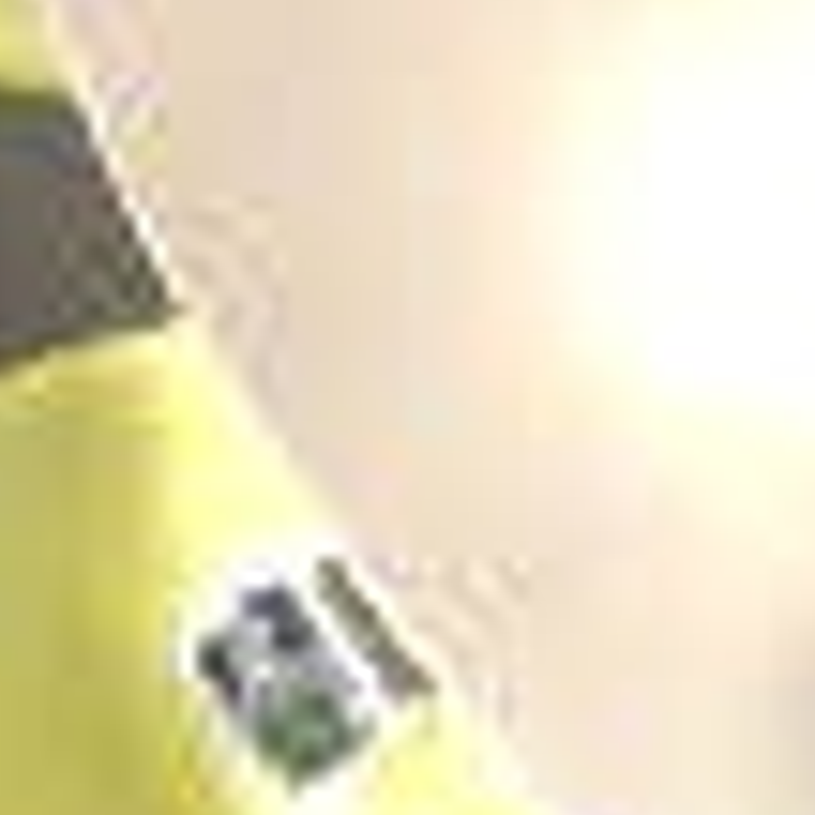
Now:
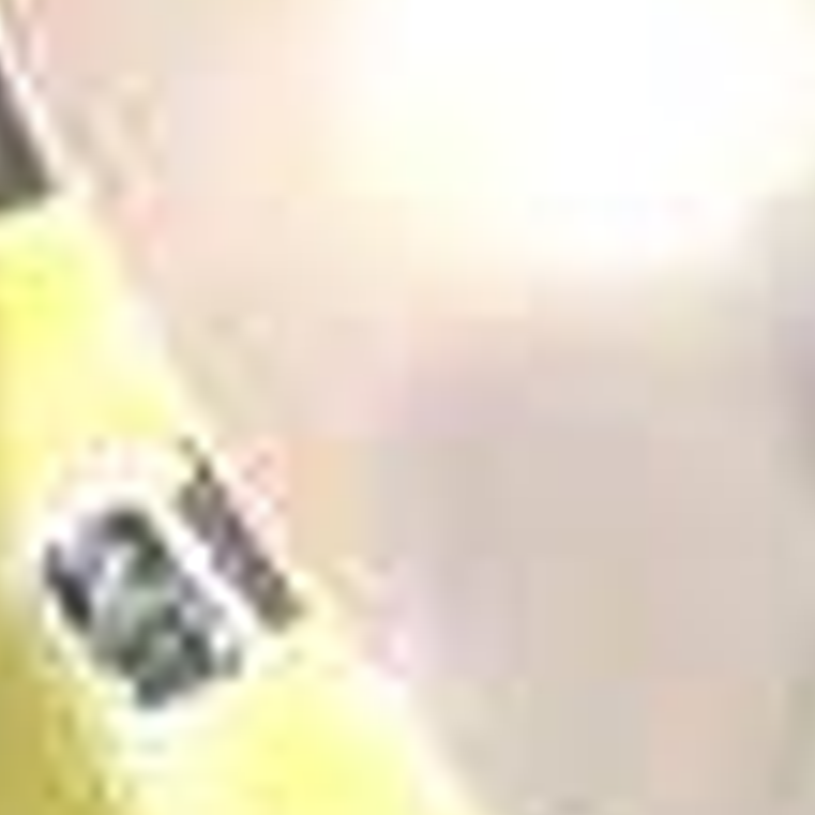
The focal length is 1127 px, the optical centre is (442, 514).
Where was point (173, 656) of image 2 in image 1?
[317, 737]
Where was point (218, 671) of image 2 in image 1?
[354, 744]
